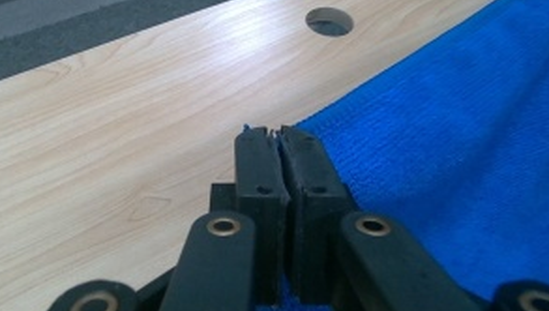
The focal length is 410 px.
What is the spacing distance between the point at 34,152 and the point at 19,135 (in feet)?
0.075

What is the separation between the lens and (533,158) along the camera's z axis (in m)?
0.204

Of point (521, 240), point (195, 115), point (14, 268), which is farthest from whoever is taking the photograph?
point (195, 115)

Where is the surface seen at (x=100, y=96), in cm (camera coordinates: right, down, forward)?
(-15.0, -5.1, 33.5)

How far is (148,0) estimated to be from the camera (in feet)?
4.448

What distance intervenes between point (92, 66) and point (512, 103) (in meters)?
0.323

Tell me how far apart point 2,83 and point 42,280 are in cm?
19.2

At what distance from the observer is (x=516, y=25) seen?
0.196m

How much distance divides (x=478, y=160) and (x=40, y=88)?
1.092 ft

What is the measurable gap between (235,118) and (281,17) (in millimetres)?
147

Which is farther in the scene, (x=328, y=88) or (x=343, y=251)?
(x=328, y=88)

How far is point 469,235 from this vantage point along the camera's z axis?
186 millimetres

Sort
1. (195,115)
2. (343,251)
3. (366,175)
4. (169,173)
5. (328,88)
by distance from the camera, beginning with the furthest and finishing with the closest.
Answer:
(328,88), (195,115), (169,173), (366,175), (343,251)

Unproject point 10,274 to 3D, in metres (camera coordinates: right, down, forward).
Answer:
(-0.167, 0.075, 0.242)

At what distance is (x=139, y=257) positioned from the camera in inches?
10.19

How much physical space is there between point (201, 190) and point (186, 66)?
13.3 centimetres

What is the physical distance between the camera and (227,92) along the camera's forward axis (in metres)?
0.351

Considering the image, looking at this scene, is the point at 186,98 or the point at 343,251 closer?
the point at 343,251

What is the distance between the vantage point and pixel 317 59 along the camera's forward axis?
1.266 feet

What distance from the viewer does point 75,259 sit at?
253 millimetres

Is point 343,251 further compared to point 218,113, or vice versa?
point 218,113

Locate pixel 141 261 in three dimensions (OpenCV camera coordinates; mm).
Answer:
(-86, 68, 257)

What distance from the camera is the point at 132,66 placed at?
359mm
